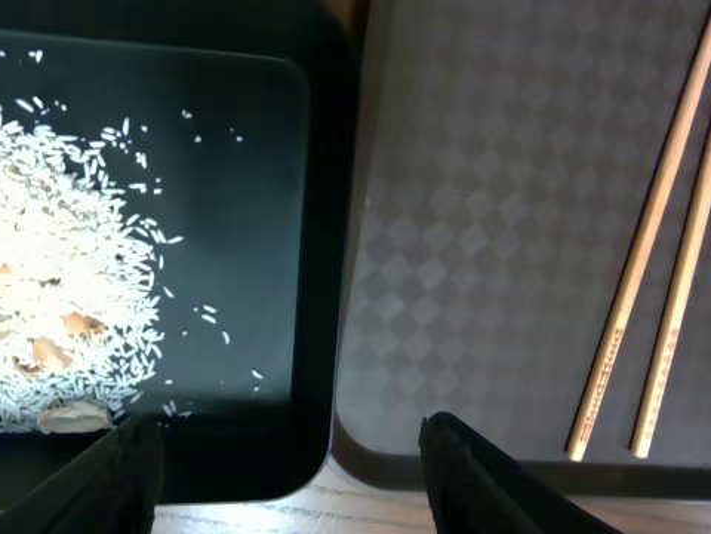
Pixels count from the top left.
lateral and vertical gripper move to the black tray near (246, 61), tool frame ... left: 1.7 cm; up: 6.1 cm
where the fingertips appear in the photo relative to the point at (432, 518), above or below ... above
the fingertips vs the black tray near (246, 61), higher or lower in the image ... lower
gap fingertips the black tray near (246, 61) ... 15.6 cm
